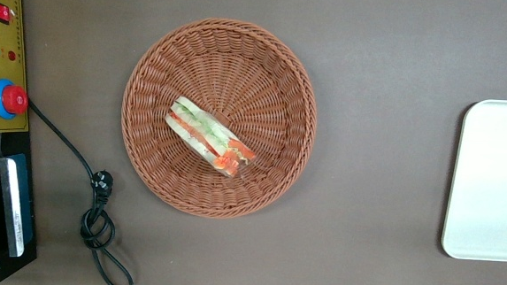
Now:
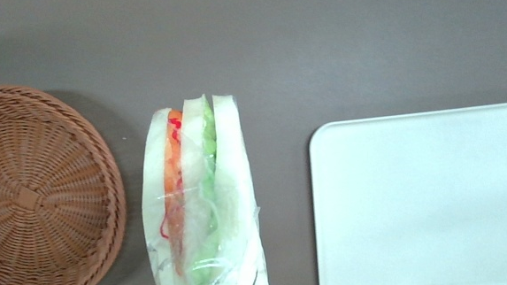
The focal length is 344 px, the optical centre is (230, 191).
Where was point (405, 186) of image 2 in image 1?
out of view
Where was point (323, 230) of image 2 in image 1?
[456, 190]
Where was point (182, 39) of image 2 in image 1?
[379, 7]
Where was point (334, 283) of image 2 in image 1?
[453, 236]
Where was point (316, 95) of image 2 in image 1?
[480, 74]
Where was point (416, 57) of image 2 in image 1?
out of view
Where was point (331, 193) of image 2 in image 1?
[471, 160]
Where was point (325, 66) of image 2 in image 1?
[494, 50]
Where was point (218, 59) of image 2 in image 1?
[405, 30]
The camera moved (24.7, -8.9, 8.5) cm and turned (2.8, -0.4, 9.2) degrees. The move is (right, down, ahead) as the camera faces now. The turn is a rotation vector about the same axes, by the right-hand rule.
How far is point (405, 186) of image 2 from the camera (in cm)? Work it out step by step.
Match in image 1: out of view, so can't triangulate
Depth by eye ≈ 46.8 cm
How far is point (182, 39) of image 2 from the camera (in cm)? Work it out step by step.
Match in image 1: (379, 7)
Lens distortion: small
Corrected for the turn = (379, 7) rotated by (-2.8, 0.4, -9.2) degrees = (349, 7)
Parallax in x = 349 - 182 = 167 px
Pixels from centre = 349 - 230 = 119 px
Depth = (focal length × move right - pixels from centre × move ahead) / parallax = (344 × 24.7 - 119 × 8.5) / 167 = (8496.8 - 1011.5) / 167 = 7485.3 / 167 = 44.8 cm
